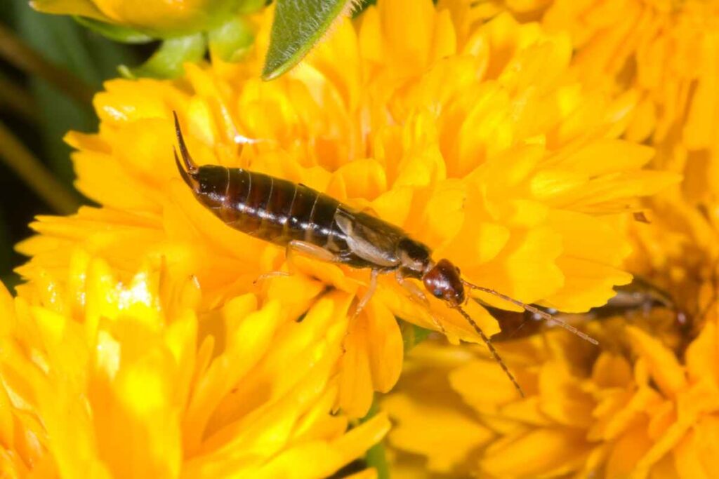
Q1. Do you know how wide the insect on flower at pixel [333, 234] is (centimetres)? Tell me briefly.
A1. The breadth of the insect on flower at pixel [333, 234] is about 0.3 centimetres.

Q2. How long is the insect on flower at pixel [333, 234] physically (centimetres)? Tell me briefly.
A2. Measured along its longest side, the insect on flower at pixel [333, 234] is about 2.0 centimetres.

